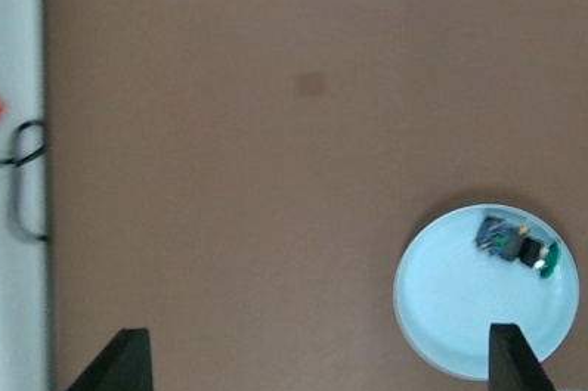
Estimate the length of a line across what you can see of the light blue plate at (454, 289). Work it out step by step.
Real size: about 18.7 cm
Edges: (397, 319), (572, 260)
Apparent size = sqrt((572 - 397)^2 + (319 - 260)^2) = 185 px
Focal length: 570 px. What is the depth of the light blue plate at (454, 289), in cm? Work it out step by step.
Depth = focal length * real size / apparent size = 570 * 18.7 / 185 = 57.6 cm
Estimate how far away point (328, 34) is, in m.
0.584
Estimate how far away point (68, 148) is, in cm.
61.4
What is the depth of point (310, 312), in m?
0.612
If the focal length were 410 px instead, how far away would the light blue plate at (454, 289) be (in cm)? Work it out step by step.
Depth = focal length * real size / apparent size = 410 * 18.7 / 185 = 41.4 cm
